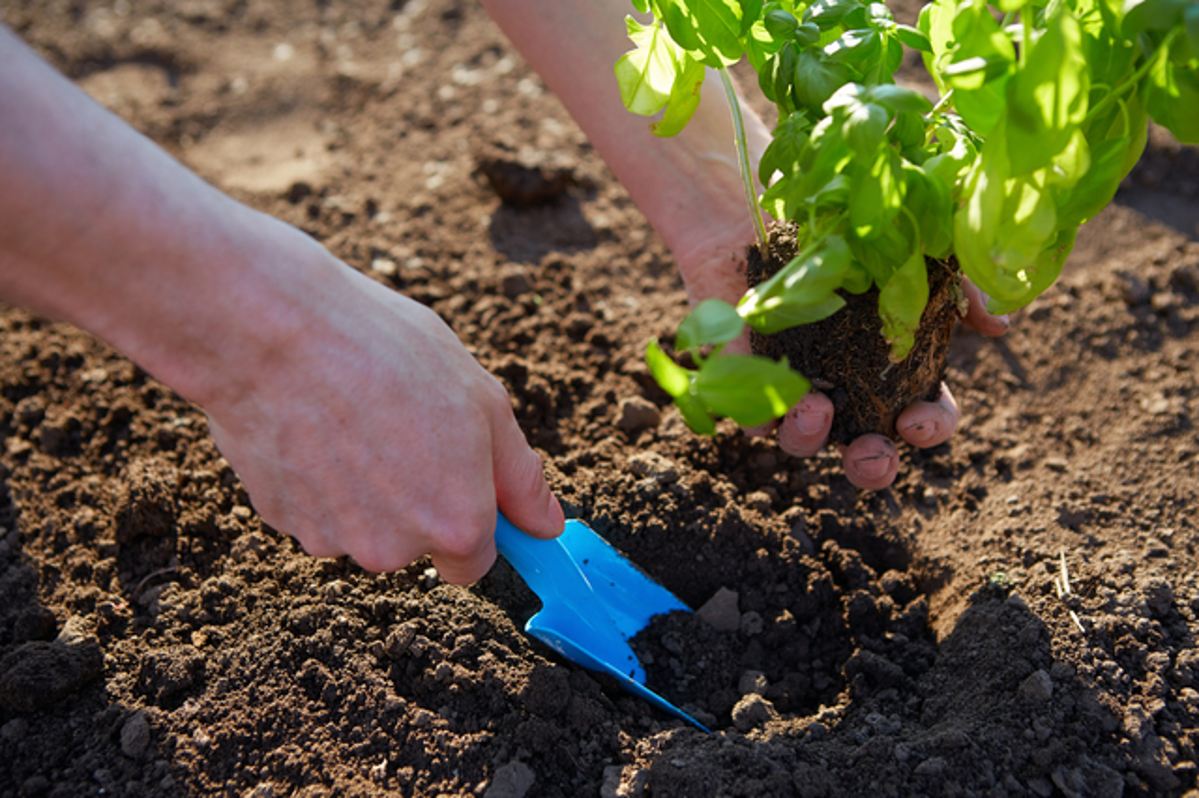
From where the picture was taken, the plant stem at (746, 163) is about 0.39 m away.
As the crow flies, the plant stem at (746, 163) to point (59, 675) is 0.34 m.
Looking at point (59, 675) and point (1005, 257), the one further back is point (59, 675).
